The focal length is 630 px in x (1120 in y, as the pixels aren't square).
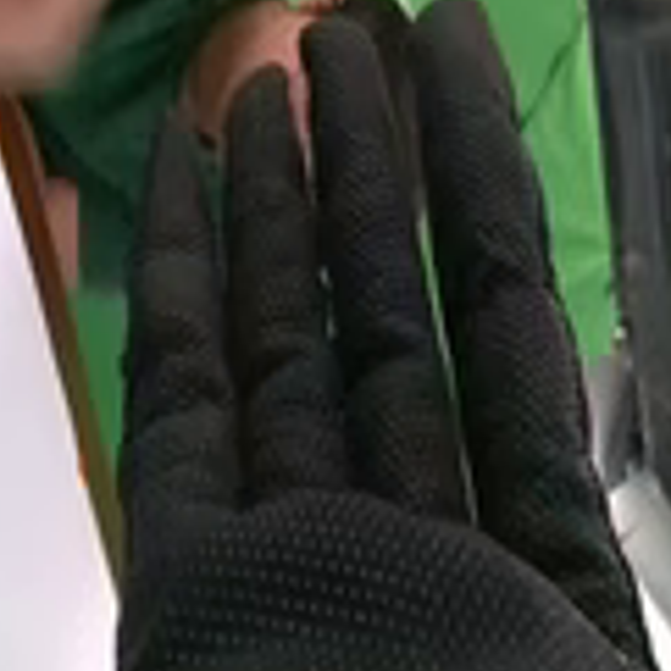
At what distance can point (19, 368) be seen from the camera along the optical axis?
1.291 feet

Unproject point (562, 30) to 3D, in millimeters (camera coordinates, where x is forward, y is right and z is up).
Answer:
(1334, 501, 377)

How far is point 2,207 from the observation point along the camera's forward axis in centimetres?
40.6

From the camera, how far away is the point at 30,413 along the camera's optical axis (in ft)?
1.308

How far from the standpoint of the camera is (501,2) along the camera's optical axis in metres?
1.305

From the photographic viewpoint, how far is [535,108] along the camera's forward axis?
1356mm

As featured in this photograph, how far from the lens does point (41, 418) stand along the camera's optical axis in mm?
413

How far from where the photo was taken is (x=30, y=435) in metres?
0.395

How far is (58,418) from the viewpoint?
0.437 m

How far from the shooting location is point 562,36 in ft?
4.388
